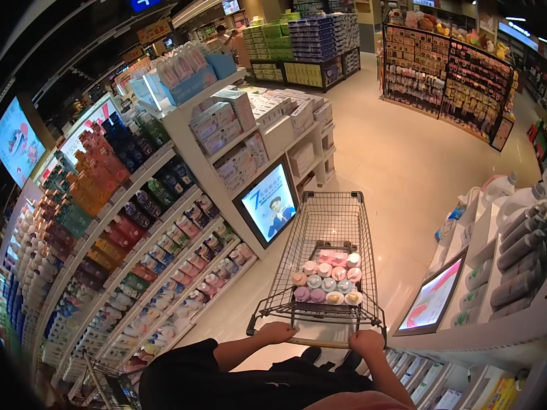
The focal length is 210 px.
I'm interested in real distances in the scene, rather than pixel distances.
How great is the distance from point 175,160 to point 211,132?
9.62 inches

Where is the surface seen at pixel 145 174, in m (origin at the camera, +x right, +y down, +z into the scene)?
(-0.612, -0.136, 0.855)

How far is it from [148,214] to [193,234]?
353 millimetres

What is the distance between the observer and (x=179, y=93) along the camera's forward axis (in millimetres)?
758

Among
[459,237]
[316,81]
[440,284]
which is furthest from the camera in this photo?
[316,81]

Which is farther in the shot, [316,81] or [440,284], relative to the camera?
[316,81]

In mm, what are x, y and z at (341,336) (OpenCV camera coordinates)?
(541, 1103, 1427)

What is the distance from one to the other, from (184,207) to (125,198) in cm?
39.6

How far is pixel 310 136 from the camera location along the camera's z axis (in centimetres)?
165.9

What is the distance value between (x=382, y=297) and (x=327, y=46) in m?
4.275

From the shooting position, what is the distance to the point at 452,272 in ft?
2.681

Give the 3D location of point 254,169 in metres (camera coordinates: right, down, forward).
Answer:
(-0.122, -0.226, 1.327)

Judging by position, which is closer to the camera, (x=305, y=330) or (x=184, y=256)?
(x=184, y=256)

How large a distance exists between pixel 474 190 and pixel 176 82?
209.8cm

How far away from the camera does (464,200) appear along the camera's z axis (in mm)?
1124

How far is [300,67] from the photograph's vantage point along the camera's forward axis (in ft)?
13.004

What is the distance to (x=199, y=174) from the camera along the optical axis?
112.8 centimetres

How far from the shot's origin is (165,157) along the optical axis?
2.919 feet

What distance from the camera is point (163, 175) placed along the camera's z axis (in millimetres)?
1011

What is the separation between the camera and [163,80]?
2.379ft

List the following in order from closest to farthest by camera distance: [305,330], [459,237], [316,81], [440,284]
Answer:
[440,284]
[459,237]
[305,330]
[316,81]

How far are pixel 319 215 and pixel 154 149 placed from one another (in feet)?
3.681

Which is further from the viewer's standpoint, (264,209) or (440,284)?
(264,209)
